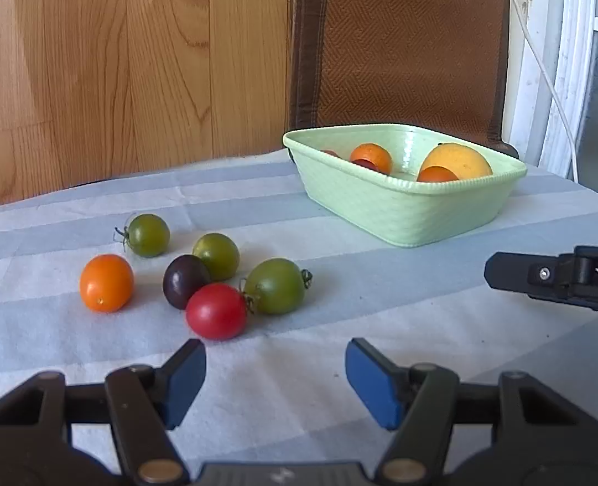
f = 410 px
Which one is more in the foreground, the spot at pixel (469, 180) or the spot at pixel (568, 144)? Reply in plain English.
Comparing the spot at pixel (469, 180) with the spot at pixel (568, 144), the nearer to the camera is the spot at pixel (469, 180).
Give me the range from the camera to the spot at pixel (118, 291). I need it in centimeters. Roughly is fine. Reply in plain English.
The z-distance from the camera to the spot at pixel (118, 291) is 20 cm.
From the camera's point of view, is the spot at pixel (227, 485) or the spot at pixel (352, 287) farther away? Reply in plain English.
For the spot at pixel (352, 287) versus the spot at pixel (227, 485), the deeper object is the spot at pixel (352, 287).
distance camera the spot at pixel (340, 27)
I need it in centimeters. Roughly is fine. Reply in plain English.
The spot at pixel (340, 27) sits 44 cm from the camera.
How much distance lies between the spot at pixel (560, 91) and the spot at pixel (352, 287), point to point, in centimeters? Roughly is fine. Reply in plain English.
The distance of the spot at pixel (560, 91) from the spot at pixel (352, 287) is about 58 cm.
